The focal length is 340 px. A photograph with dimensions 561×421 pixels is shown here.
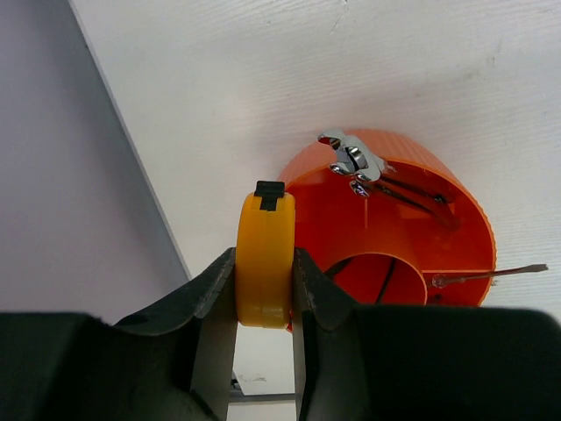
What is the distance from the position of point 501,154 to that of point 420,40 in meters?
0.11

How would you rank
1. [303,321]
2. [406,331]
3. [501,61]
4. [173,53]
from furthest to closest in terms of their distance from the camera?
1. [173,53]
2. [501,61]
3. [303,321]
4. [406,331]

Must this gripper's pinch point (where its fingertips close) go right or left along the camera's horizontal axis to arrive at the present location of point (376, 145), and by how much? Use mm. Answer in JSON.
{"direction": "right", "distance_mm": 63}

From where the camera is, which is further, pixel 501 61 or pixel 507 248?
pixel 507 248

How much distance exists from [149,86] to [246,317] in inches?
8.60

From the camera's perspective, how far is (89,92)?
0.940ft

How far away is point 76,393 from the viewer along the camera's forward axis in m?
0.04

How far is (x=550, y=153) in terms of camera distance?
0.25 metres

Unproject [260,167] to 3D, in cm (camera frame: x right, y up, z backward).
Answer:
(-1.4, 4.1, -29.0)

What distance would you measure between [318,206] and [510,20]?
173mm

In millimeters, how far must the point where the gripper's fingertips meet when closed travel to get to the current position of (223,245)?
189

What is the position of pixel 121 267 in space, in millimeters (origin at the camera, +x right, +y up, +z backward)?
(-145, -48, -318)

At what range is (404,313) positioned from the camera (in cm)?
3.4

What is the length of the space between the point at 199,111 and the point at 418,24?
0.17 meters

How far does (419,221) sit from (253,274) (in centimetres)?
16.5

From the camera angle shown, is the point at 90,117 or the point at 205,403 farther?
the point at 90,117

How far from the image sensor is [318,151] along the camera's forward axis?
0.22m

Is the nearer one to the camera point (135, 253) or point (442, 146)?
point (442, 146)

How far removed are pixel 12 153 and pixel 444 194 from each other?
294mm

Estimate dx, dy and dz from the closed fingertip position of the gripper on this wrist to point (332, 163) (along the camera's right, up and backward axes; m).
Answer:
(0.030, 0.040, -0.002)

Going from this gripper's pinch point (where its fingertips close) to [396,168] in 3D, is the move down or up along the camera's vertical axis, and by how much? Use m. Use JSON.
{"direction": "up", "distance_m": 0.043}

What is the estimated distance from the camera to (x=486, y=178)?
267 millimetres

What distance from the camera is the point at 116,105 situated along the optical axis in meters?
0.28

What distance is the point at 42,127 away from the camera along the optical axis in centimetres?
25.4

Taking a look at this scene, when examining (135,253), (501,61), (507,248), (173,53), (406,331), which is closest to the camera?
(406,331)

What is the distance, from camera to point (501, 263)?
29.9cm

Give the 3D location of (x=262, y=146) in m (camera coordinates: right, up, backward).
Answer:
(-0.012, 0.056, -0.282)
